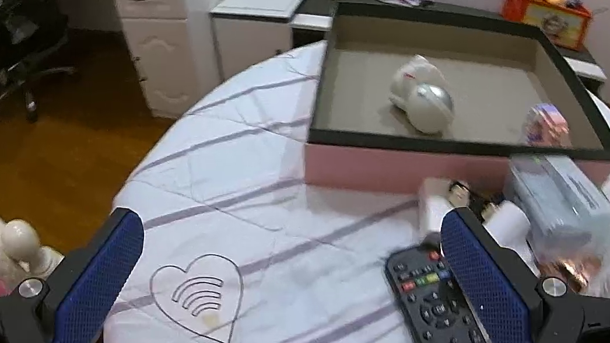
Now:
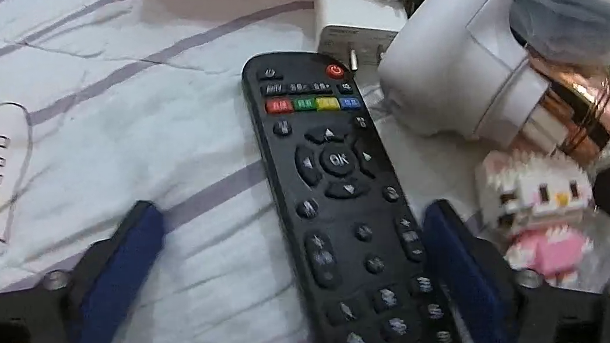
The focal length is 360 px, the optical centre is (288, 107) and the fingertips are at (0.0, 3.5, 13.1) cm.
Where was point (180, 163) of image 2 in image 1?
[344, 305]
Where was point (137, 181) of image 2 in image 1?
[319, 314]
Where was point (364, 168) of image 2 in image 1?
[453, 310]
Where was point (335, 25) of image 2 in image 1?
[435, 230]
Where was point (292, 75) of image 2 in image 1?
[412, 264]
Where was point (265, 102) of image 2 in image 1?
[401, 284]
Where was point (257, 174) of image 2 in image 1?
[388, 311]
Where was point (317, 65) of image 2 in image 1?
[424, 254]
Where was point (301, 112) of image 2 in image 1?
[420, 287]
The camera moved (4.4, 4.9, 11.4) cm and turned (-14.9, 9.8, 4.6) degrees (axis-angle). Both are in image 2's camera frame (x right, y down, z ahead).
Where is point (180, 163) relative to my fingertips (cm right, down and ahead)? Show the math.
Match in image 1: (344, 305)
Lens distortion: too large to triangulate
Depth: about 12.1 cm
Right of the camera: about -3.8 cm
Down from the camera: about 2.0 cm
From the fingertips = (right, down, depth) - fingertips = (-3.8, 2.0, 12.1) - (0.0, 3.5, 13.1) = (-3.8, -1.5, -1.0) cm
Between the fingers? maybe
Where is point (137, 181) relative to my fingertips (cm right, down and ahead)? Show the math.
Match in image 1: (319, 314)
Lens distortion: too large to triangulate
Depth: about 11.6 cm
Right of the camera: about -5.3 cm
Down from the camera: about 2.6 cm
From the fingertips = (right, down, depth) - fingertips = (-5.3, 2.6, 11.6) - (0.0, 3.5, 13.1) = (-5.3, -0.9, -1.5) cm
Between the fingers? no
